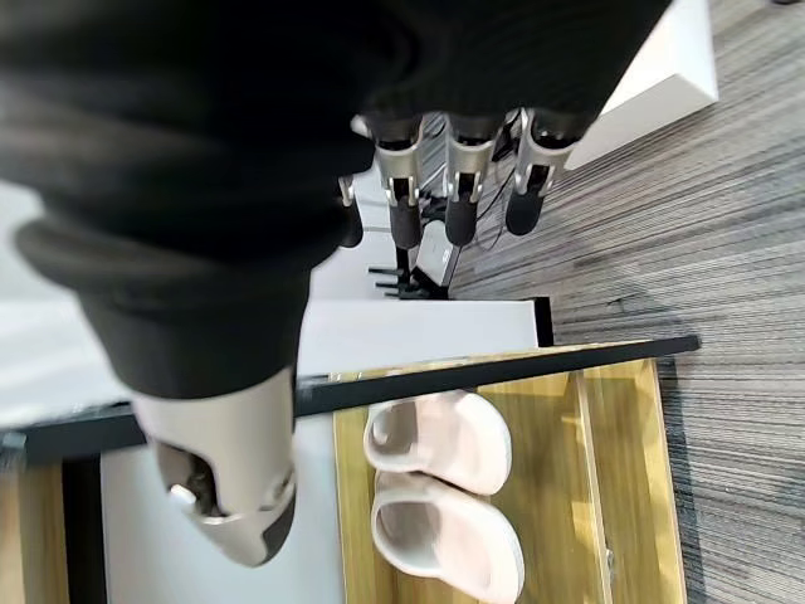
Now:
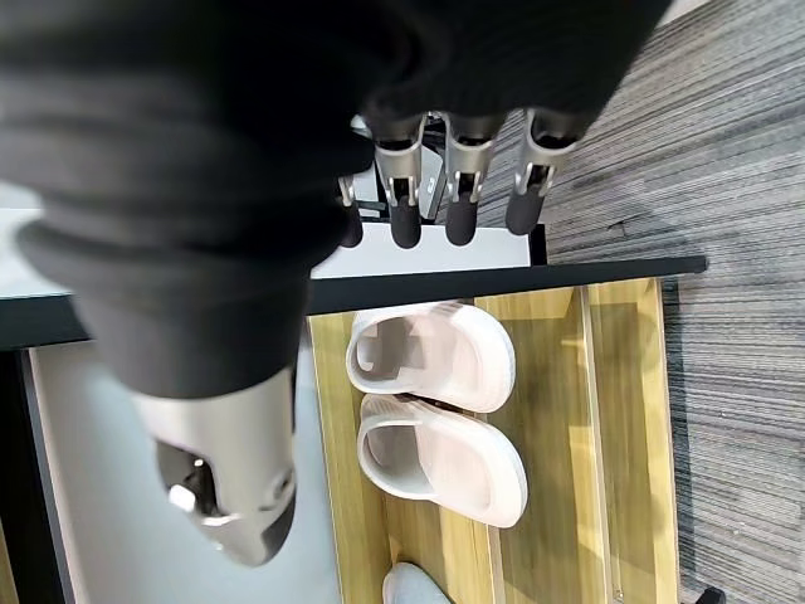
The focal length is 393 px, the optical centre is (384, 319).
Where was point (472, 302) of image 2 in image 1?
[475, 390]
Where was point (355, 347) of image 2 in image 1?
[372, 423]
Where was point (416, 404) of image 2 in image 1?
[426, 481]
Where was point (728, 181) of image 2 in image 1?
[714, 269]
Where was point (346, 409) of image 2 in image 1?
[361, 479]
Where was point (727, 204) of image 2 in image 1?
[714, 289]
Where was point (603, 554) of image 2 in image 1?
out of view
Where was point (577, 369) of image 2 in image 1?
[577, 446]
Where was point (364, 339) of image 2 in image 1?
[380, 414]
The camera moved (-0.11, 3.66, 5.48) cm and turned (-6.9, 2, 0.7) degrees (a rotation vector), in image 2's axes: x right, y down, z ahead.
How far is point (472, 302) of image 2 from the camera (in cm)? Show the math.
Same point in image 1: (475, 390)
Lens distortion: small
Corrected for the turn = (475, 390) rotated by (6.9, -2, -0.7) degrees = (460, 341)
Parallax in y = 341 - 302 = 39 px
Pixels from centre = 341 - 319 = 22 px
Depth = (focal length * move down - pixels from centre * move ahead) / parallax = (393 * 3.66 - 22 * 5.48) / 39 = (1438.38 - 120.56) / 39 = 1317.82 / 39 = 33.8 cm
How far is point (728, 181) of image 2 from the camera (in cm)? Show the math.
Same point in image 1: (714, 269)
Lens distortion: small
Corrected for the turn = (714, 269) rotated by (6.9, -2, -0.7) degrees = (698, 218)
Parallax in y = 218 - 181 = 37 px
Pixels from centre = 218 - 319 = -101 px
Depth = (focal length * move down - pixels from centre * move ahead) / parallax = (393 * 3.66 - (-101) * 5.48) / 37 = (1438.38 - (-553.48)) / 37 = 1991.86 / 37 = 53.8 cm
